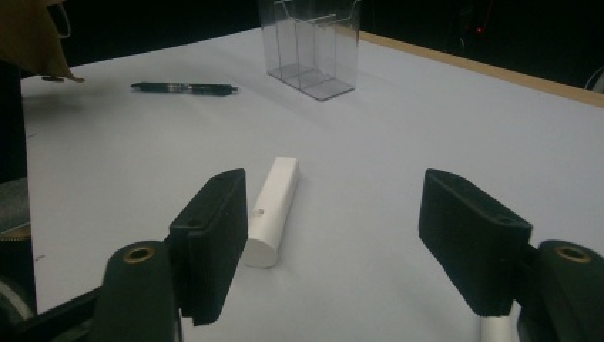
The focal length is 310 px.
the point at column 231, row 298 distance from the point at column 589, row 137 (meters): 0.345
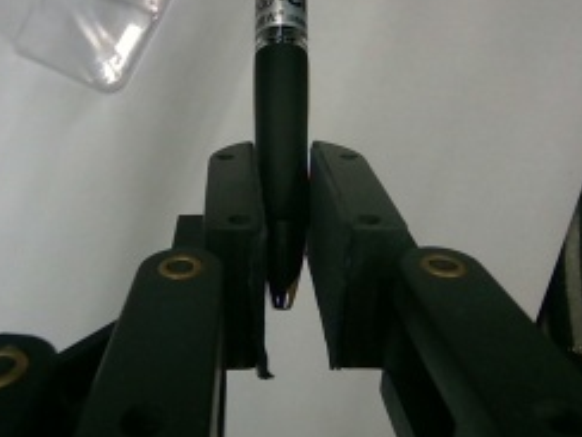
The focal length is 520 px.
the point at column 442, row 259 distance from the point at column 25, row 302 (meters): 0.200
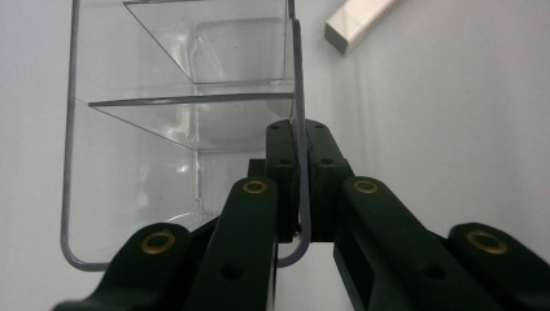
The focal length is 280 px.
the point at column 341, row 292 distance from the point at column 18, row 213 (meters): 0.215
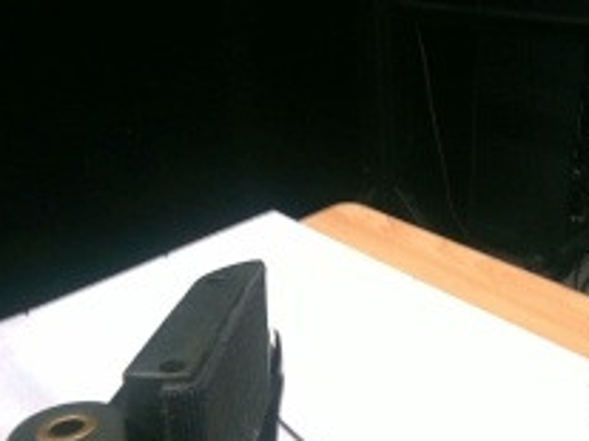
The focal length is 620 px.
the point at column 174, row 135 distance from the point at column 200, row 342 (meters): 1.134
